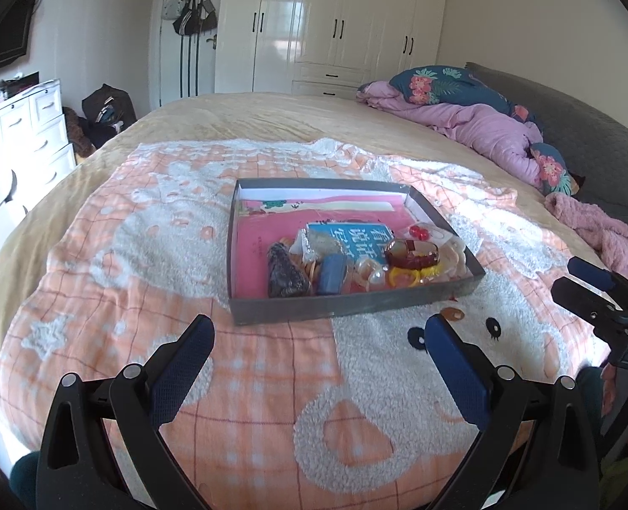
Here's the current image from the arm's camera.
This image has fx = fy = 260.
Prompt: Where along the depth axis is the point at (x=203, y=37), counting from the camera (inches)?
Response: The depth is 79.6 inches.

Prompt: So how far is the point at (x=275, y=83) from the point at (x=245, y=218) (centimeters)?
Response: About 249.6 centimeters apart.

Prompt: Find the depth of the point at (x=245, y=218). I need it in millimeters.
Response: The depth is 353 millimeters.

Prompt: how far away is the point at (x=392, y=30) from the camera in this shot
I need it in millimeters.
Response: Estimated at 1862 millimeters.

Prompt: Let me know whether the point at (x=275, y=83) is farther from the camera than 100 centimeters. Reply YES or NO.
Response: YES.

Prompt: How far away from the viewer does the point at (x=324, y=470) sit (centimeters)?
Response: 14.4 centimeters or so.

